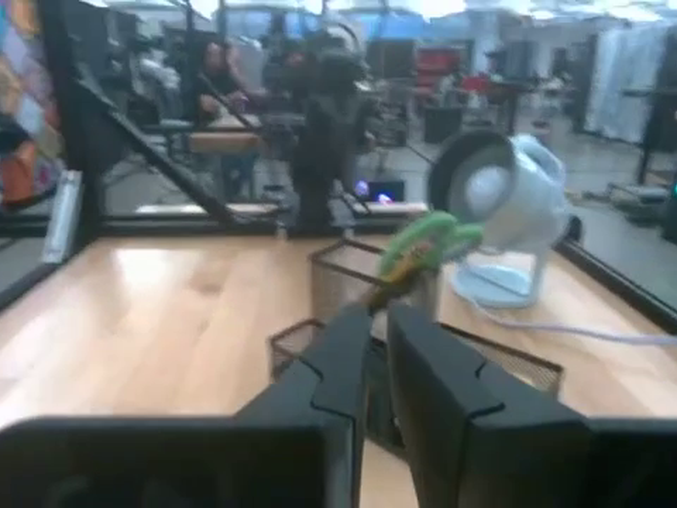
Query: For this image, determine the depth of point (515, 275). No need to be exact.
Result: 559 millimetres
Query: For this image, determine the depth of point (313, 265). No need to be exact.
Result: 413 millimetres
Query: For this image, determine the depth of point (583, 251). No need to be exact.
Result: 638 millimetres
Query: For this image, determine the depth of point (515, 106). No need to be exact.
Result: 4321 millimetres
Query: For this image, determine the depth of point (653, 359). No need to be exact.
Result: 423 millimetres
Query: For this image, determine the depth of point (598, 72). No need to be exact.
Result: 4222 millimetres
Query: Let me check the distance from point (515, 106) to point (598, 72). No need to be exact.
Result: 799 millimetres
Query: Work out how far point (523, 179) is from the camera's viewpoint. No need to be exact.
Result: 442 millimetres
